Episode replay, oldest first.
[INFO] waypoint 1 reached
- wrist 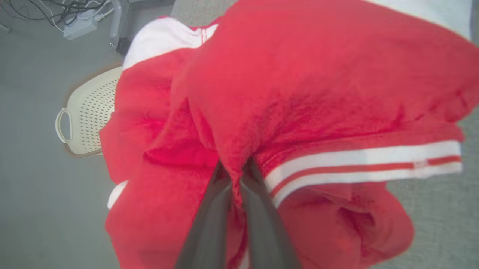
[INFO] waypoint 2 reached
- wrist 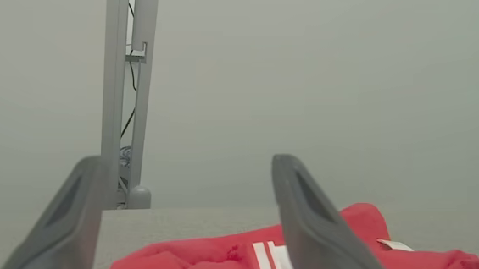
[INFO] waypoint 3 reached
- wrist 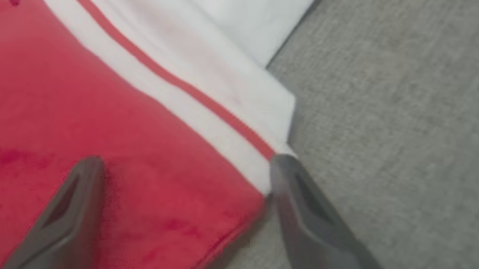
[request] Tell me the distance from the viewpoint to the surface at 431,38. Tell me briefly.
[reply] Somewhere near 11.2 centimetres.
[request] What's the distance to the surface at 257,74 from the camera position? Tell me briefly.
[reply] It's about 11.4 centimetres away.
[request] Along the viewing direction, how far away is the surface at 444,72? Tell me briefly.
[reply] It's 10.6 centimetres away.
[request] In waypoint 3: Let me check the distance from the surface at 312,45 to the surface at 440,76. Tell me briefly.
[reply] approx 3.6 centimetres
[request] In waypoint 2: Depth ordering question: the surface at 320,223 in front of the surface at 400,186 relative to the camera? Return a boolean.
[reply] true
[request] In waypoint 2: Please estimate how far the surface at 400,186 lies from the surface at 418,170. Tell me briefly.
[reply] Roughly 5.0 centimetres in a straight line.
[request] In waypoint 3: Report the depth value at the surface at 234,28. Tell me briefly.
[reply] 12.4 centimetres from the camera.
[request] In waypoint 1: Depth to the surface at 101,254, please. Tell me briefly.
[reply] Maybe 54.2 centimetres.
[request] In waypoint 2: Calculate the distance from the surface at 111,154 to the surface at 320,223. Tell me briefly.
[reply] The distance is about 62.4 centimetres.
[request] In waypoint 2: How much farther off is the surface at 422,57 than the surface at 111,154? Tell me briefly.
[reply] That's about 12.3 centimetres.
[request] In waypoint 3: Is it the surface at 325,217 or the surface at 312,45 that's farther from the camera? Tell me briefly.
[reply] It would be the surface at 312,45.
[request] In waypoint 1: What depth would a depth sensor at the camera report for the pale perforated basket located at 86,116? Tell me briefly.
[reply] About 59.3 centimetres.
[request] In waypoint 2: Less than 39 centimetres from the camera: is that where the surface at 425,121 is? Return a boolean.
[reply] false
